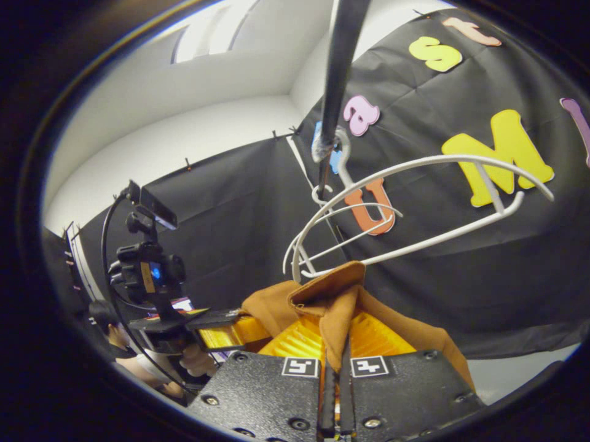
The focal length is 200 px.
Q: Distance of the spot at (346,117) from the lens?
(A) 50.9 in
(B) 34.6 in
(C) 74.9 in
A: (B)
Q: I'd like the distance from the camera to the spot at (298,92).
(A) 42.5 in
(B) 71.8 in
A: (B)
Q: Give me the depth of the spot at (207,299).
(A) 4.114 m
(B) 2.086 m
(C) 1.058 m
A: (C)
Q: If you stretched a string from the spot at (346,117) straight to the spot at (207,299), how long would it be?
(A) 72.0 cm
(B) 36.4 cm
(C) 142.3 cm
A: (C)
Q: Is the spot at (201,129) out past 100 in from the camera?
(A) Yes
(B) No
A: (B)
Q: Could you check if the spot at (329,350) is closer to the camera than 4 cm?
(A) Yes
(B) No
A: (B)
